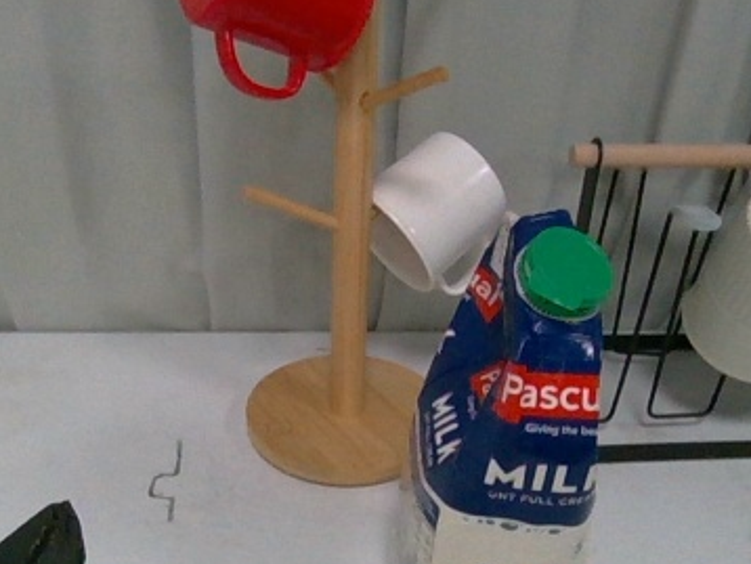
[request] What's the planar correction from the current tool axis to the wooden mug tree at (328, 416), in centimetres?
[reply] 1.0cm to the left, 23.4cm down
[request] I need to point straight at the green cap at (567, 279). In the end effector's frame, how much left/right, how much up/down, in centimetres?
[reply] 6.9cm to the right, 5.2cm down
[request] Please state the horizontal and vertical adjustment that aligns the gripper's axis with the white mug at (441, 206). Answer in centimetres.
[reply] 5.2cm to the right, 9.9cm down
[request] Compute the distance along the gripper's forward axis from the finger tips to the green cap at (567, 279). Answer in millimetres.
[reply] around 170mm
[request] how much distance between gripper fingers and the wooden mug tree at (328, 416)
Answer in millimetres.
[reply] around 419mm
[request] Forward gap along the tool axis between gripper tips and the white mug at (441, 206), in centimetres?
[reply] around 35.4cm
